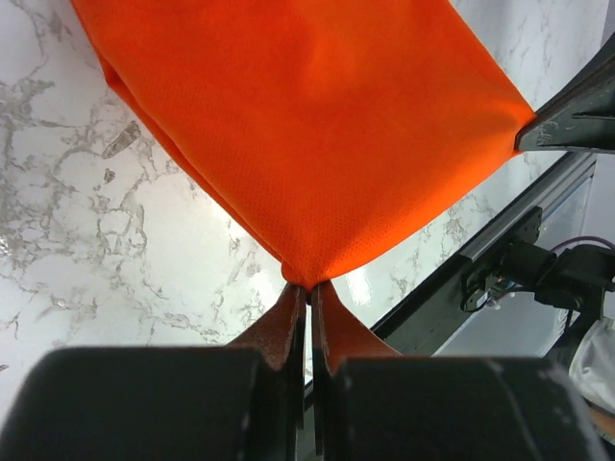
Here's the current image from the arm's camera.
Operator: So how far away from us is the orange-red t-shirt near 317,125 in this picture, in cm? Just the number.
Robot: 18.8
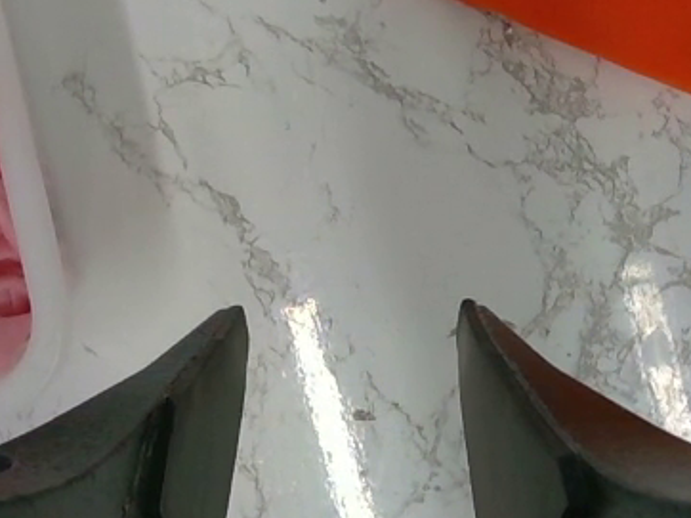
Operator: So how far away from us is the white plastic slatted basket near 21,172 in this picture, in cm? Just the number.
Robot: 25.7
